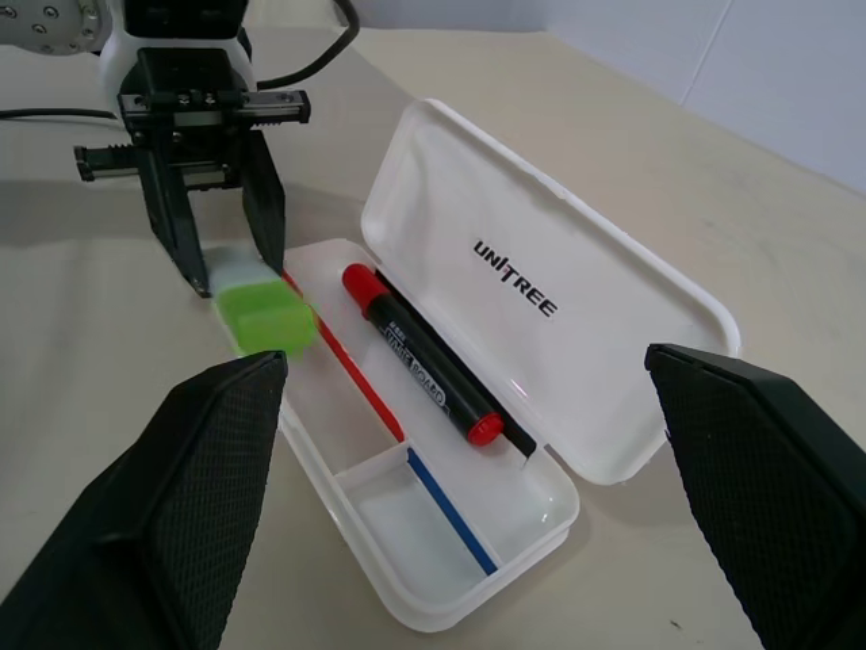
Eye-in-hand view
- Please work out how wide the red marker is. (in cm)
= 1.8
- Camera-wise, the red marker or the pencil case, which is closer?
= pencil case
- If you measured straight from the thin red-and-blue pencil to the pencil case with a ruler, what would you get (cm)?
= 10.1
